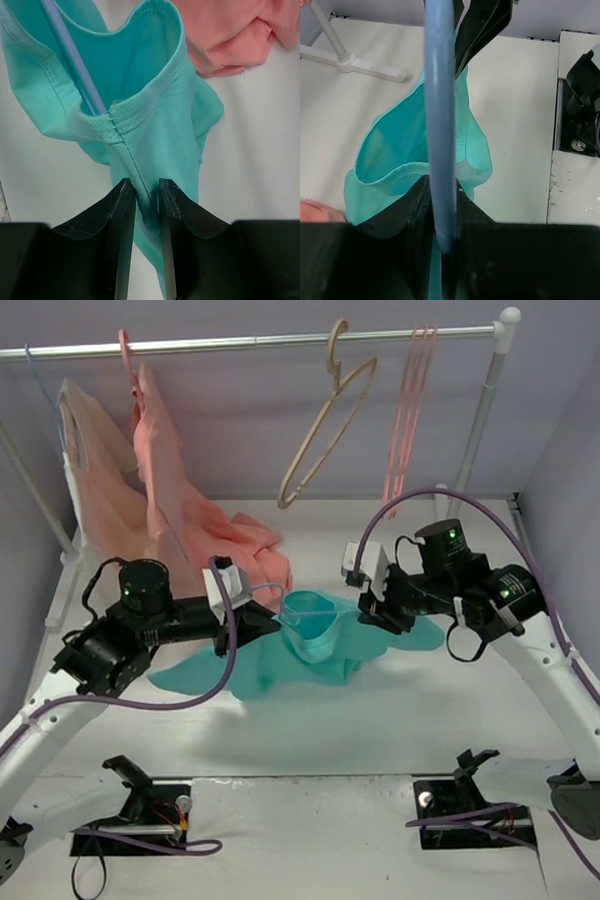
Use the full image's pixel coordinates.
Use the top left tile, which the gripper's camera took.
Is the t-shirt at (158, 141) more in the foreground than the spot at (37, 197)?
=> yes
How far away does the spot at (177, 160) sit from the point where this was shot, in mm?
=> Estimated at 161 mm.
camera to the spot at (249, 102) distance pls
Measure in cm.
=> That's 46.9 cm.
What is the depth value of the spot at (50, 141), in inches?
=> The depth is 15.6 in.
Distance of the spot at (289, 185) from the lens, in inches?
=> It's roughly 19.0 in from the lens.
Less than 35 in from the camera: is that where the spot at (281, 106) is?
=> yes
